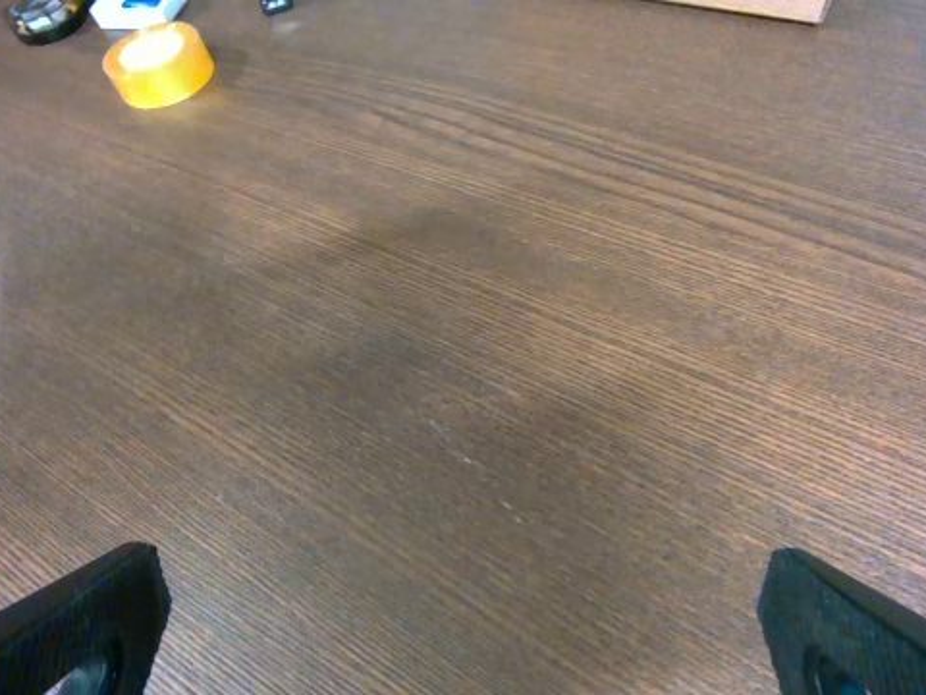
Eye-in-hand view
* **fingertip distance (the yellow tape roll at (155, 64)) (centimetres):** 35
